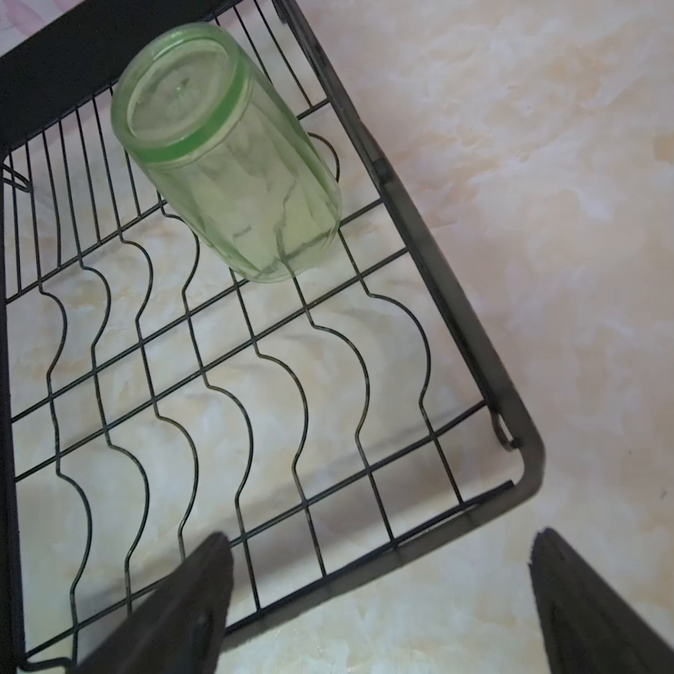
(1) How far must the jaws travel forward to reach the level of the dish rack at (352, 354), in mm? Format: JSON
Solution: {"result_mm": 129}
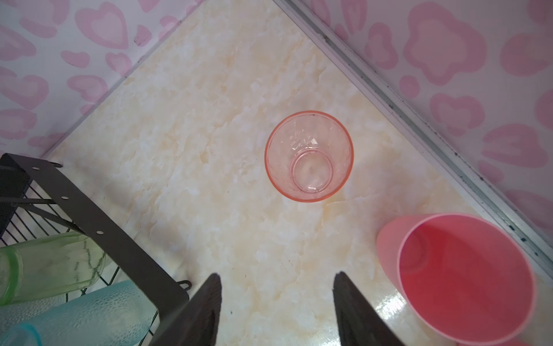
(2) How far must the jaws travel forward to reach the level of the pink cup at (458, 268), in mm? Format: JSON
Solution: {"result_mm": 64}
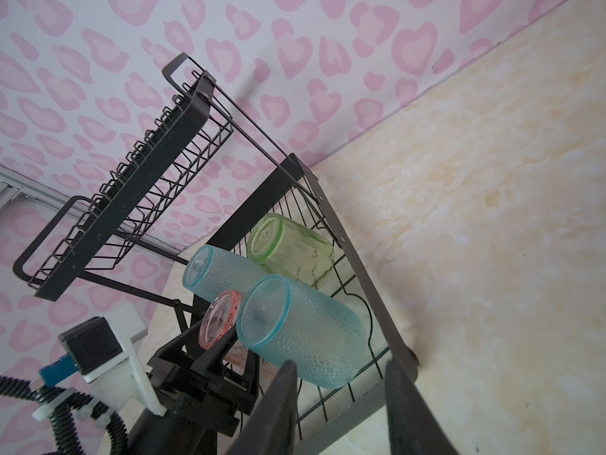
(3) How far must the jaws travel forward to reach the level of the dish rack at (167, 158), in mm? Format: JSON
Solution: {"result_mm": 176}
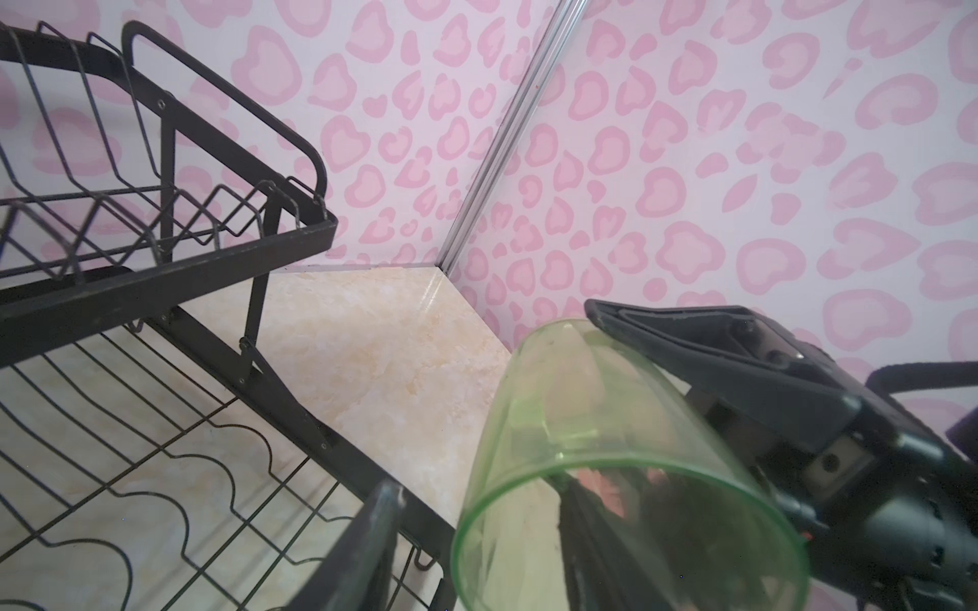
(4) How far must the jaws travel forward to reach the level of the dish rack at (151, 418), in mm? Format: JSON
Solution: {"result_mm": 158}
